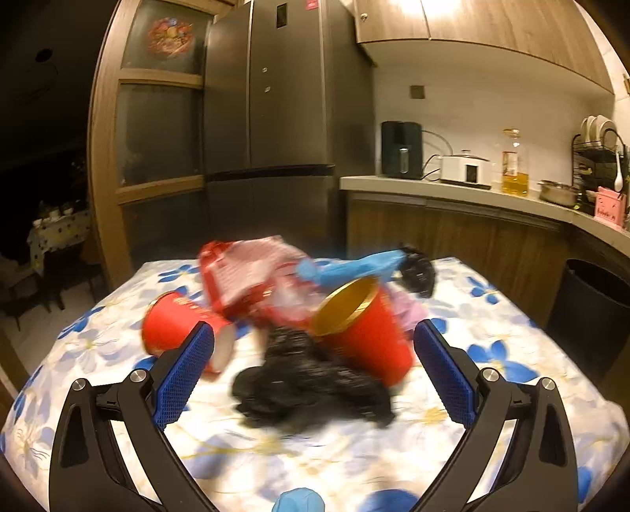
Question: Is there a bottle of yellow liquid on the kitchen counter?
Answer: Yes, a bottle of yellow liquid stands on the counter.

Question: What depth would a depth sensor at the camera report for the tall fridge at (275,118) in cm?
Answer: 83.7

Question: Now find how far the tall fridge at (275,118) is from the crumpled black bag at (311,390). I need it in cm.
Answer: 95.2

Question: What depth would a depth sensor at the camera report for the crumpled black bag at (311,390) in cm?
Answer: 14.0

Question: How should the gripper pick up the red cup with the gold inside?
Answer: Grip its sides gently to avoid crushing it.

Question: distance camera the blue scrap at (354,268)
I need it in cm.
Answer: 22.8

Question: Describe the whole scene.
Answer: A gripper reaches toward a table in a kitchen, covered with a white cloth with blue flowers. Two red cups and several crumpled plastic bags lie in a pile on it. Behind the table are a dark fridge, wooden cabinets and a counter with appliances.

